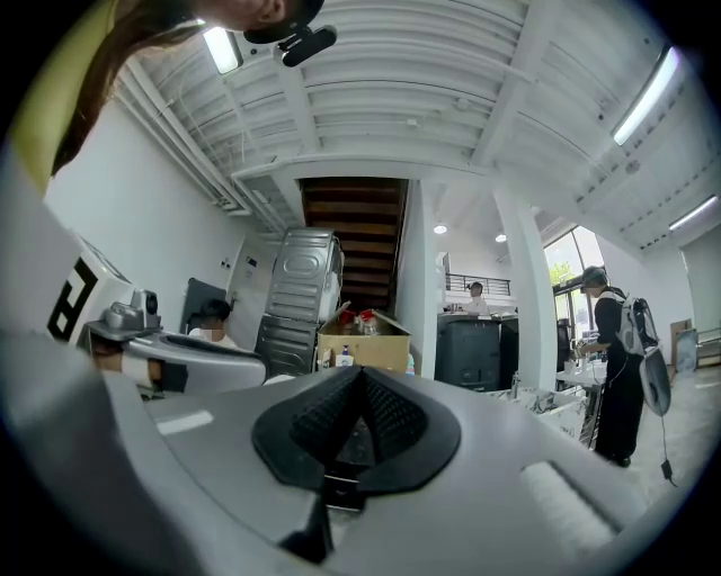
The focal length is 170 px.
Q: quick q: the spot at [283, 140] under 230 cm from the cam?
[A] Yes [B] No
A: [A]
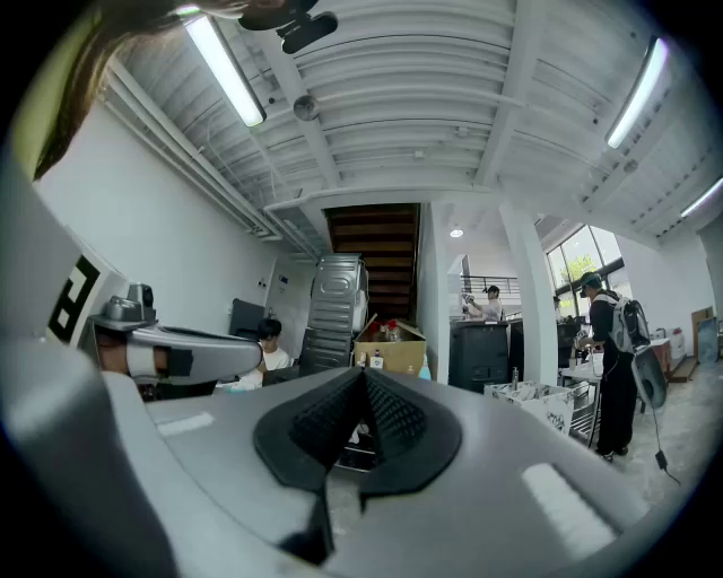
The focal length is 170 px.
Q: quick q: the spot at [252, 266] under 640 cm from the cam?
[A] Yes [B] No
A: [A]
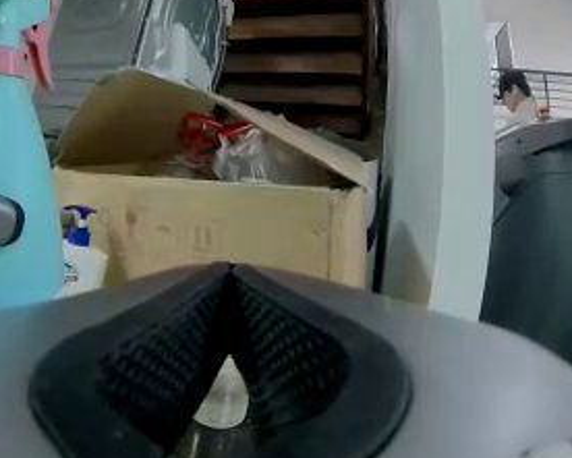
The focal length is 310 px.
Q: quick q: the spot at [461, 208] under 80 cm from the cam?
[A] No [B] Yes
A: [B]
